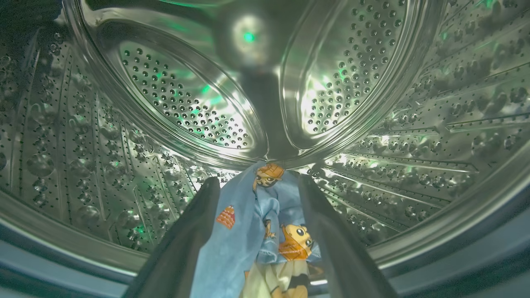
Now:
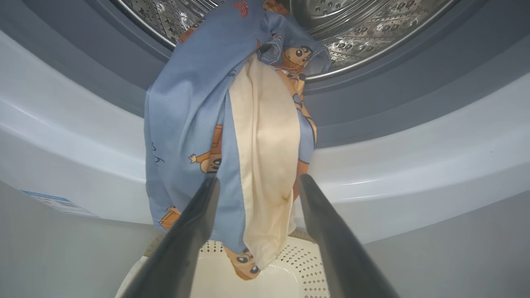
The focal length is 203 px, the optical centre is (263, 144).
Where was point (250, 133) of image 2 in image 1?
out of view
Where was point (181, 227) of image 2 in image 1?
on the gripper
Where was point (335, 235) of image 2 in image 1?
on the gripper
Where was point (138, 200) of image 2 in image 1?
out of view
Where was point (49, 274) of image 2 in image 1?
out of view
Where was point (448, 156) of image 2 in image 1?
out of view
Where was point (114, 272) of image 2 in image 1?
out of view
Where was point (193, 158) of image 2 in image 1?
out of view
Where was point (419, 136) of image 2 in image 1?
out of view
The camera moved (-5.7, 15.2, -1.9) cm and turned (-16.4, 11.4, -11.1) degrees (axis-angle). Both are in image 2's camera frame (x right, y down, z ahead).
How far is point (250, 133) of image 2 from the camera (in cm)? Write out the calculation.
Match in image 1: out of view, so can't triangulate
Depth by eye ~ 14.1 cm
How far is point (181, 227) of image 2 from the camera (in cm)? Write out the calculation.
Match in image 1: it moves with the camera, so can't triangulate
Depth by eye ~ 7.2 cm
